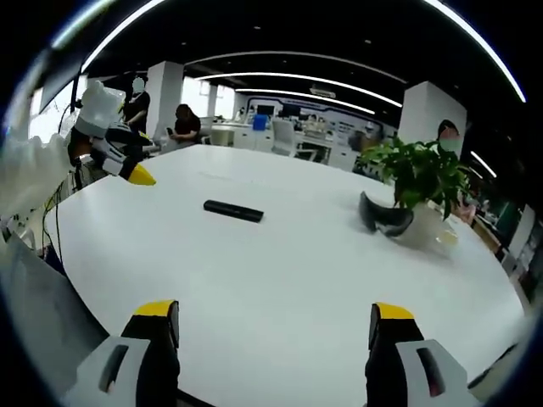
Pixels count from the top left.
Compare the spot at pixel (411, 304) with the spot at pixel (322, 158): which one is closer to the camera?
=> The spot at pixel (411, 304)
Compare the spot at pixel (204, 77) with the spot at pixel (312, 100): which one is closer to the camera?
=> The spot at pixel (204, 77)
Compare the spot at pixel (396, 124) with the spot at pixel (387, 97): which one is closer to the camera?
=> The spot at pixel (387, 97)
Please tell me the depth of the spot at pixel (331, 80) as seen from the camera. Use metres.
=> 3.14 m
